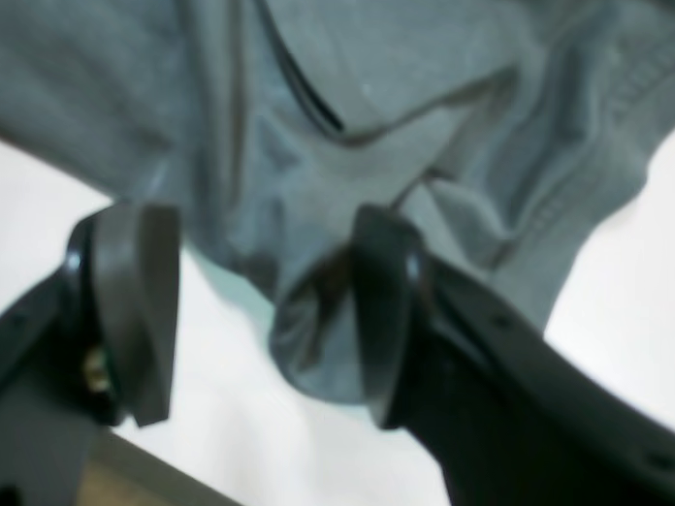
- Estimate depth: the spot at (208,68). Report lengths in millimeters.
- Roughly 163 millimeters from the viewpoint.
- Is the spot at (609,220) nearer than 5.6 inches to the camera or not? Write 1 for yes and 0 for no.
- 0
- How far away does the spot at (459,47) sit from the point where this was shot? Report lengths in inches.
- Depth: 7.3 inches.
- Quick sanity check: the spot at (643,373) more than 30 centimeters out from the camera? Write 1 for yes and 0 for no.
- 0
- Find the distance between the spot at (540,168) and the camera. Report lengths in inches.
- That's 7.5 inches.
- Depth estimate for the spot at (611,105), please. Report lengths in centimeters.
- 19.1 centimeters.
